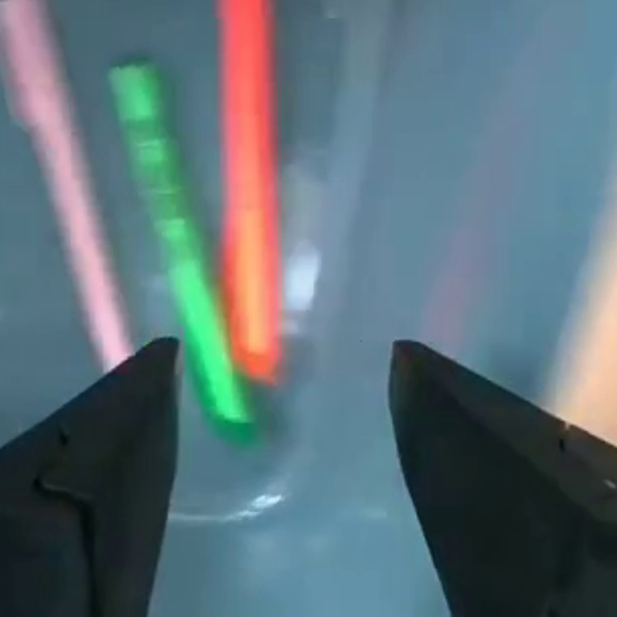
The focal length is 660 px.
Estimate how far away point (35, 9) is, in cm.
20.1
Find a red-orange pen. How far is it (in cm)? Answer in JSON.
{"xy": [247, 154], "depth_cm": 21.3}
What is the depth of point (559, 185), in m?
0.21
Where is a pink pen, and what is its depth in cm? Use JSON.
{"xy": [55, 174], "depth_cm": 21.7}
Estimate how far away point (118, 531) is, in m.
0.07
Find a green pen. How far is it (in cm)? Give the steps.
Pixel: (174, 241)
Endpoints: (130, 62), (229, 429)
Apparent span = sqrt((229 - 130)^2 + (429 - 62)^2) = 380 px
Real span: about 13.6 cm
Distance from the camera = focal length * real span / apparent span = 660 * 13.6 / 380 = 23.6 cm
